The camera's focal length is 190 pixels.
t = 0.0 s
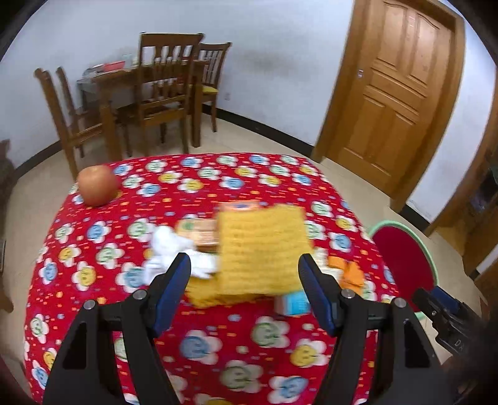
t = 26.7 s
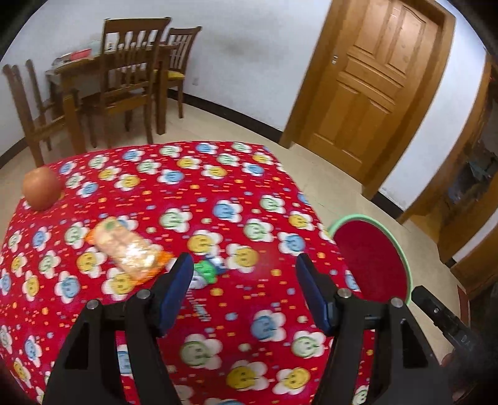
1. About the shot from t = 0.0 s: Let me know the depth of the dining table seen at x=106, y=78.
Its depth is about 0.608 m.
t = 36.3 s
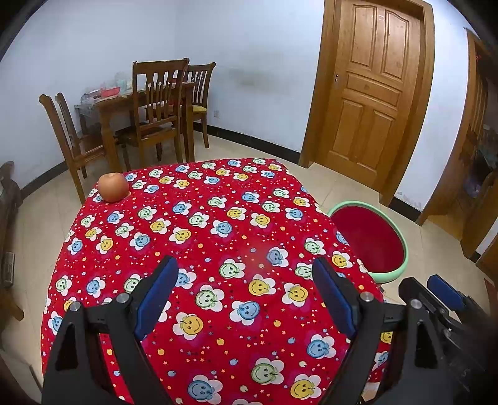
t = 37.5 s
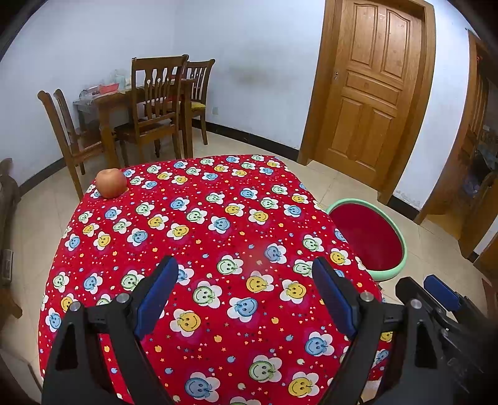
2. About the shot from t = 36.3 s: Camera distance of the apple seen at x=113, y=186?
Estimated at 0.343 m.
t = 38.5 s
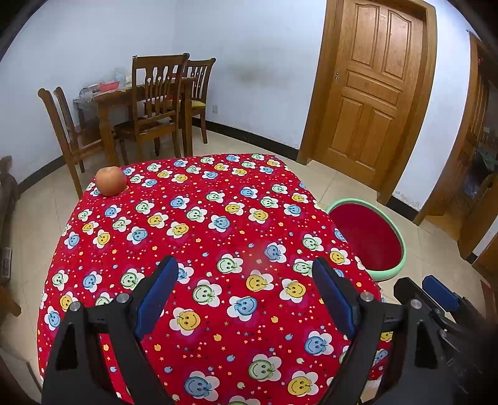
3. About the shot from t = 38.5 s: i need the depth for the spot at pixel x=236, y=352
The camera is 0.170 m from the spot at pixel x=236, y=352.
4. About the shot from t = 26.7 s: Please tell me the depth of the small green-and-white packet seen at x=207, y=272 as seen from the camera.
The depth is 0.183 m.
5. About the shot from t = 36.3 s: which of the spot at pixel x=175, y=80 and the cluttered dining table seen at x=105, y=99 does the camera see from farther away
The spot at pixel x=175, y=80 is the farther one.
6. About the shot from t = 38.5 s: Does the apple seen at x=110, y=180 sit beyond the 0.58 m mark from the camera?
no
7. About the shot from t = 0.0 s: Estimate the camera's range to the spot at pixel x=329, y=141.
I'd say 1.600 m.
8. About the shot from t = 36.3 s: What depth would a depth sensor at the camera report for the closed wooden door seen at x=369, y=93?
The camera is 1.219 m from the closed wooden door seen at x=369, y=93.
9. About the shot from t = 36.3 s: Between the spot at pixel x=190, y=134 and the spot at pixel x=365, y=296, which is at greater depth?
The spot at pixel x=190, y=134 is farther.
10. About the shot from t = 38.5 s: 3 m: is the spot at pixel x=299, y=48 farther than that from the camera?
no
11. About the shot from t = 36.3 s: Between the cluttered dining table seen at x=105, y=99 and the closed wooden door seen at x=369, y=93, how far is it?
About 2.012 m, straight-line.
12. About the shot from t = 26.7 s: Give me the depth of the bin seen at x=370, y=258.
0.404 m or so.
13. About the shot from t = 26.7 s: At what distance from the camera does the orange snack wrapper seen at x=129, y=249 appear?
It's roughly 0.170 m from the lens.
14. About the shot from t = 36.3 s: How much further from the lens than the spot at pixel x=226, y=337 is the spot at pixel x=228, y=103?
My estimate is 1.766 m.
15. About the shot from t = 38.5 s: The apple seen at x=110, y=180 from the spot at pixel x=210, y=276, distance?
Roughly 0.301 m in a straight line.
